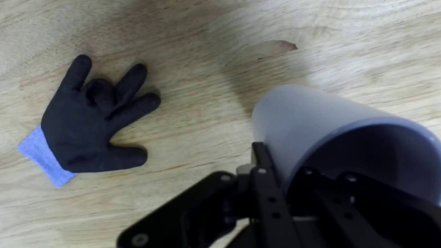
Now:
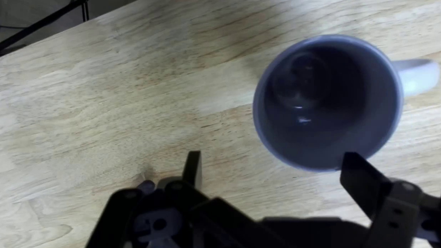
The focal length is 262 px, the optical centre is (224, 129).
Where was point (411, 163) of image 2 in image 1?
[394, 36]
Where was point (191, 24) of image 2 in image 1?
out of view
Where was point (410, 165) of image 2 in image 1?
[392, 38]
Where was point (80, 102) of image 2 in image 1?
out of view
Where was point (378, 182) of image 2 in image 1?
on the gripper
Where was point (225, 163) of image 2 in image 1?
[180, 40]
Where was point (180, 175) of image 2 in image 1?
[125, 58]
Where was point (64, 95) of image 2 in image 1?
out of view
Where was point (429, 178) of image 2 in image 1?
[413, 56]
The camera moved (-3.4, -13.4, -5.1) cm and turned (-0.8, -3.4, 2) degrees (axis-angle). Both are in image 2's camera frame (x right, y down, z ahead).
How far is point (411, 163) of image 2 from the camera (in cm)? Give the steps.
Same point in image 1: (394, 36)
Lens distortion: small
With the camera's turn undone = (394, 36) rotated by (0.8, 3.4, -2) degrees = (414, 21)
Disparity in y = 21 − 163 = -142 px
Pixels from centre = 21 − 129 = -108 px
Depth = (focal length × move down − pixels from centre × move ahead) / disparity = (262 × (-13.4) − (-108) × (-5.1)) / (-142) = (-3510.8 − 550.8) / (-142) = -4061.6 / (-142) = 28.6 cm
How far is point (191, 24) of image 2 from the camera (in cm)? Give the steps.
Same point in image 1: out of view, so can't triangulate
Depth by eye ≈ 27.2 cm
